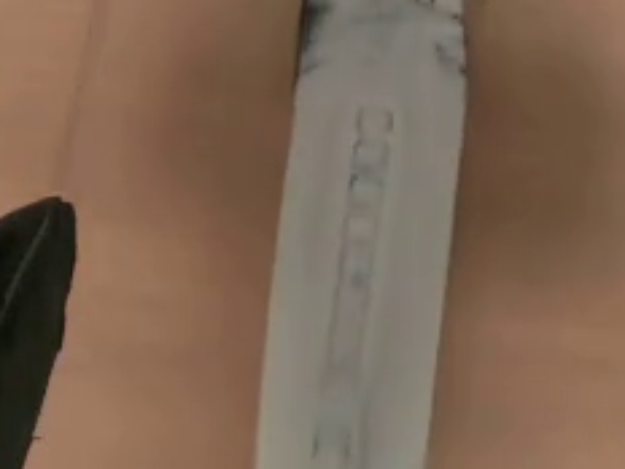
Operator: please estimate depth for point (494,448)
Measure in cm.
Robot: 20.5 cm
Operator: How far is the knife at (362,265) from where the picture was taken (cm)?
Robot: 20.4 cm
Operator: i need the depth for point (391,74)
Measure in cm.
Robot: 21.3 cm
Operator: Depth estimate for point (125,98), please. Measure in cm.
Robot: 23.2 cm
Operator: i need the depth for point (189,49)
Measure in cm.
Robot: 23.3 cm
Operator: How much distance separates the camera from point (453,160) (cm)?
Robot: 21.6 cm
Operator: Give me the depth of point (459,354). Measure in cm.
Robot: 21.0 cm
